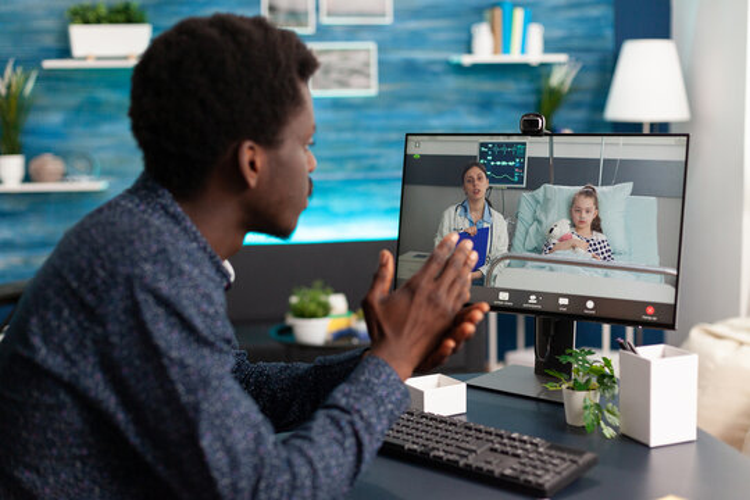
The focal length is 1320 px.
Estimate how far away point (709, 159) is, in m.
4.504
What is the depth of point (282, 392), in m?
2.160
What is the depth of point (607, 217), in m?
2.275
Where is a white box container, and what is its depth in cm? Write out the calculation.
Pixel: (659, 395)
Edge pixels: (656, 346), (661, 445)
Size in pixels = √((661 - 656)² + (445 - 346)²) = 99 px
True size ≈ 15.7 cm
Depth = focal length × true size / size in pixels = 1320 × 15.7 / 99 = 209.3 cm
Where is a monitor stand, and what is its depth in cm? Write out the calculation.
Pixel: (543, 360)
Edge pixels: (499, 390), (574, 328)
Size in pixels = √((574 - 499)² + (390 - 328)²) = 97 px
True size ≈ 17.8 cm
Depth = focal length × true size / size in pixels = 1320 × 17.8 / 97 = 242.2 cm
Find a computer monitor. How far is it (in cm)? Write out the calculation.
Pixel: (546, 203)
Edge pixels: (402, 189), (679, 253)
Size in pixels = √((679 - 402)² + (253 - 189)²) = 284 px
True size ≈ 50.3 cm
Depth = focal length × true size / size in pixels = 1320 × 50.3 / 284 = 233.8 cm
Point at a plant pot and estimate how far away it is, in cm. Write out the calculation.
Pixel: (109, 39)
Edge pixels: (71, 40), (150, 38)
Size in pixels = √((150 - 71)² + (40 - 38)²) = 79 px
True size ≈ 26.4 cm
Depth = focal length × true size / size in pixels = 1320 × 26.4 / 79 = 441.1 cm
